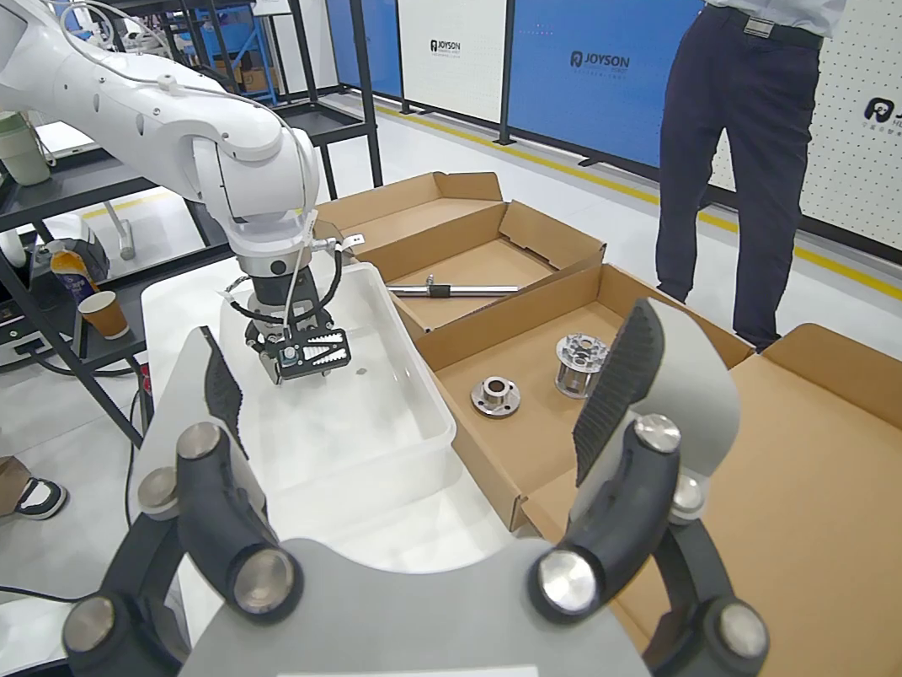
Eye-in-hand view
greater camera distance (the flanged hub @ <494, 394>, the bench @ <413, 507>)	the flanged hub
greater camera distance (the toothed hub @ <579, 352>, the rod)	the rod
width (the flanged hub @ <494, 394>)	54 mm
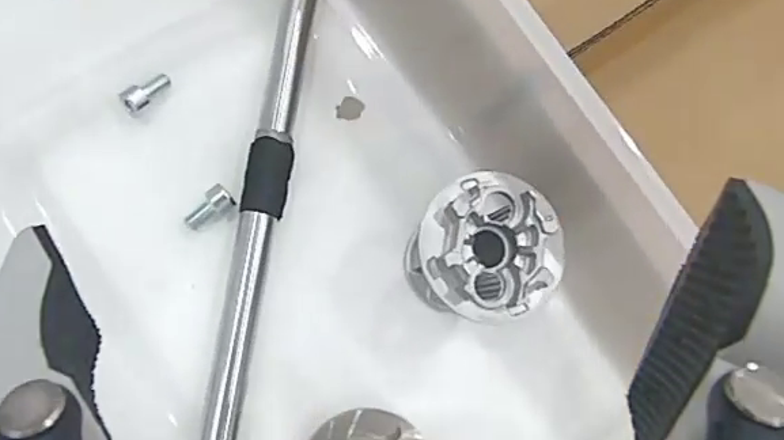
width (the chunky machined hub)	58 mm
